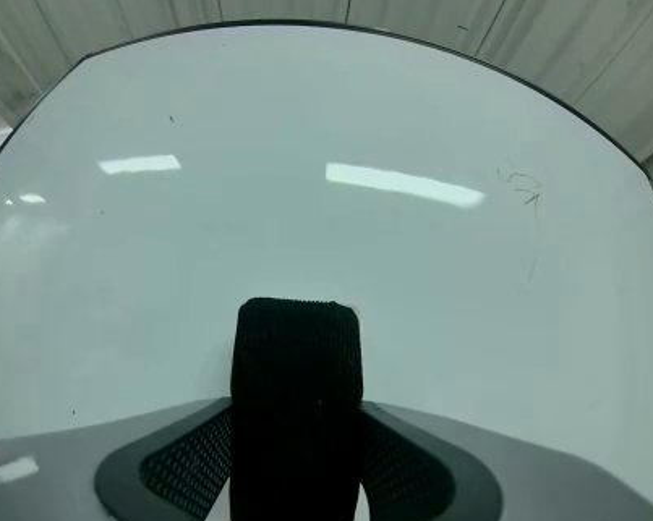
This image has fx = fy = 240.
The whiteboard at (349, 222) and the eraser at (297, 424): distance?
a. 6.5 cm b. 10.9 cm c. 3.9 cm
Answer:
b
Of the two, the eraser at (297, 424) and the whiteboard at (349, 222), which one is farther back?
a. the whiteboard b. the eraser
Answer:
a
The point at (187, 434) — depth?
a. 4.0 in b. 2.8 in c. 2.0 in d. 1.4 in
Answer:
c
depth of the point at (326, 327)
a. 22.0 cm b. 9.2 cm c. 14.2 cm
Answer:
b
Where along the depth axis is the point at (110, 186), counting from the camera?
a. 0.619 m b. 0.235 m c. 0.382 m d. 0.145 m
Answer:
d
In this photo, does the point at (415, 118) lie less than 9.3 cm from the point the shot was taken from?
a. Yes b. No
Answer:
b
